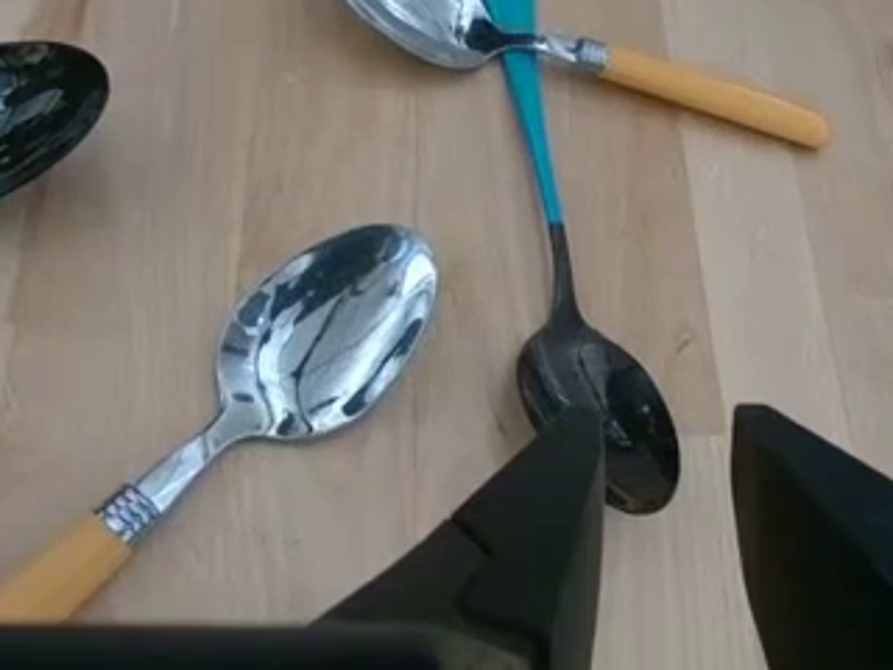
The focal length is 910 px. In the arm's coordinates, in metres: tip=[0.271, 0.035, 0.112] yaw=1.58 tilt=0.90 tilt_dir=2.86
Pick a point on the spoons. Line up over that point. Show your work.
Spoons: at (308, 347)
Where the gripper would land: (434, 601)
Offset right in the picture ≈ -0.039 m
Offset up in the picture ≈ 0.052 m
Picture right, in the arm's axes = (cos(yaw), sin(yaw)) = (cos(1.58), sin(1.58)) = (-0.009, 1.000)
Picture up, in the arm's axes = (-sin(yaw), cos(yaw)) = (-1.000, -0.009)
Move = offset right · picture right + offset up · picture up = -0.039 · (-0.009, 1.000) + 0.052 · (-1.000, -0.009) = (-0.052, -0.039) m
New position = tip + move = (0.271, 0.035) + (-0.052, -0.039) = (0.219, -0.004) m
Distance to move = √((-0.052)² + (-0.039)²) = 0.065 m
Lined up before the move (within 0.02 m)? 0.065 ≥ 0.02, so no
